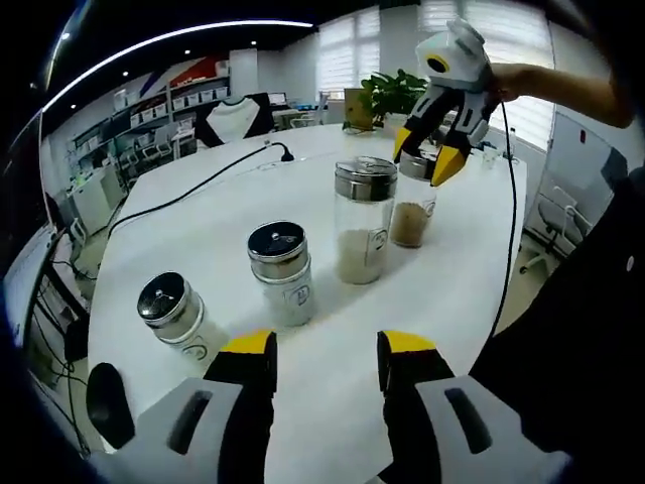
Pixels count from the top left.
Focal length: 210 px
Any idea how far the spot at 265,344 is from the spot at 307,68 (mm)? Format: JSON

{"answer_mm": 4886}

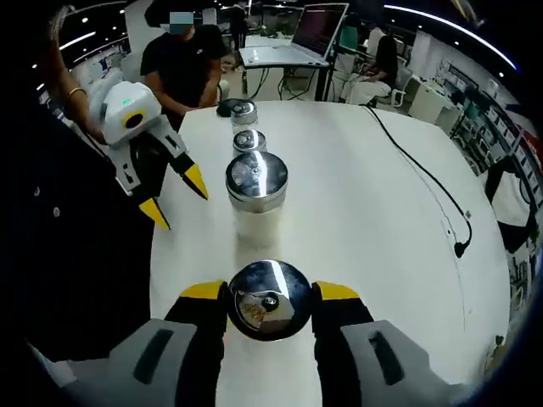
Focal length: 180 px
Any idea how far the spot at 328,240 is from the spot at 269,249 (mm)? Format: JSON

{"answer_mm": 86}

